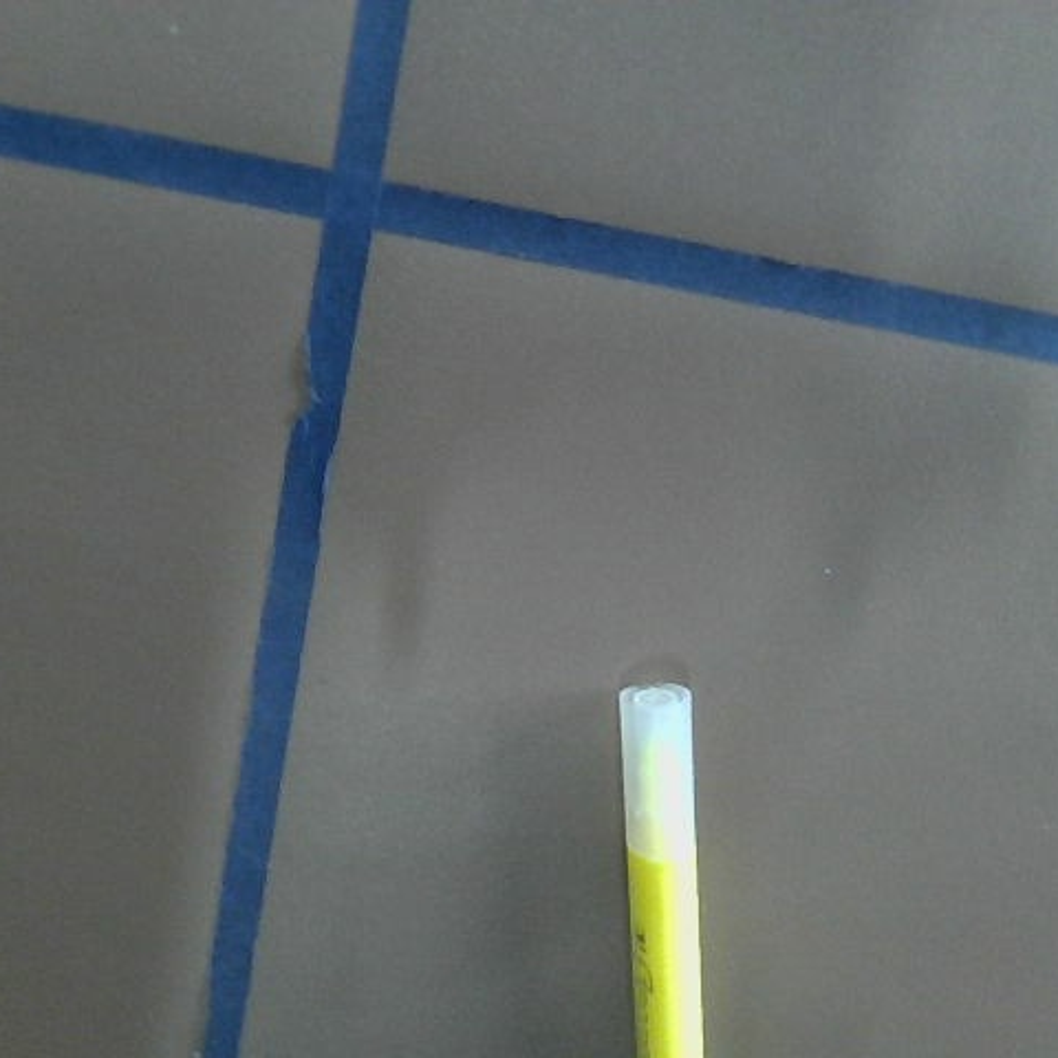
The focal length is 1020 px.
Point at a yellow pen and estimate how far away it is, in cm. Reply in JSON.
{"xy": [657, 715], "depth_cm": 22.3}
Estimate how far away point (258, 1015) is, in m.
0.241
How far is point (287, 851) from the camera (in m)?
0.234
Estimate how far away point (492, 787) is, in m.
0.233
